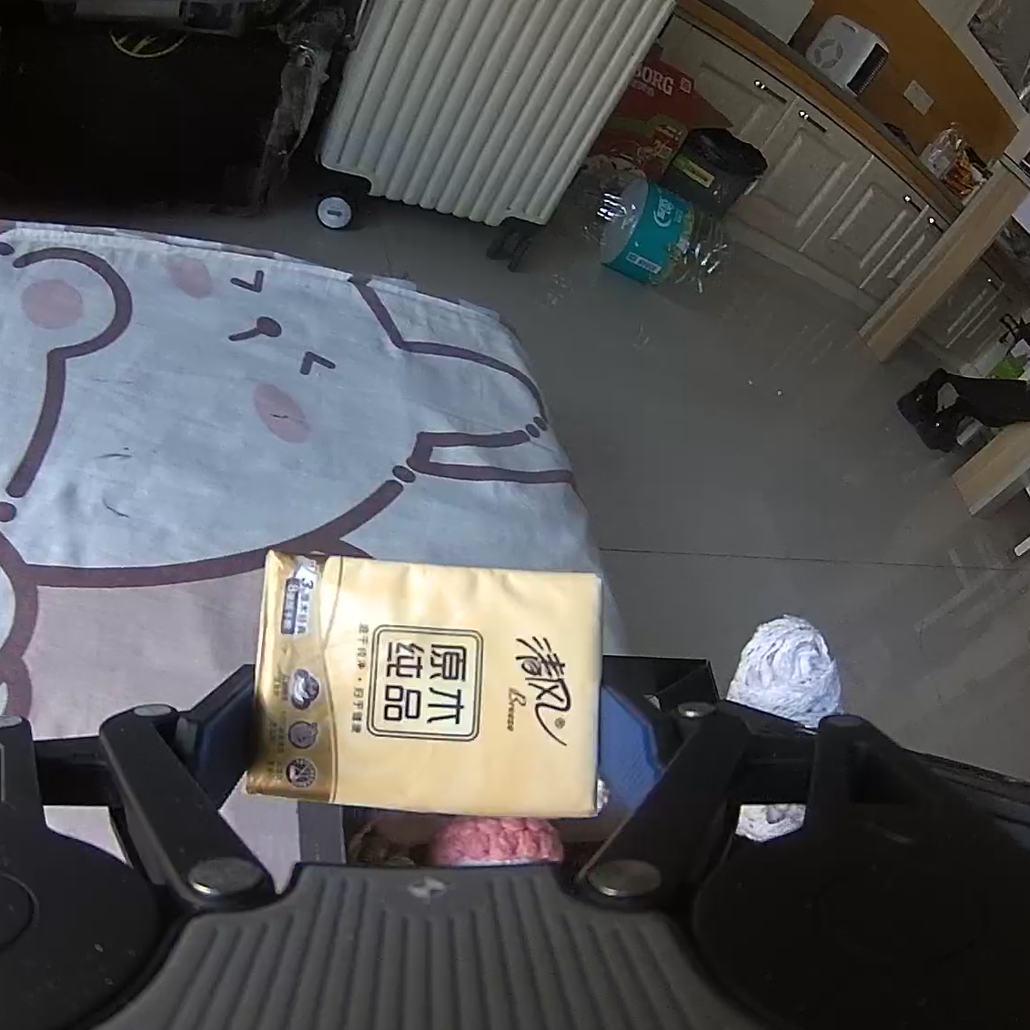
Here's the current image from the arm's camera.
check: width of the yellow tissue pack at (419,688) < 30 mm? Answer yes or no.

No

need distance the yarn ball at (469,840) to the yellow tissue pack at (419,688)

I get 156 mm.

What's the distance from my viewpoint to the yellow tissue pack at (419,688)?

130 mm.

I want to know how far the yarn ball at (469,840) is from the camera.

That's 250 mm.

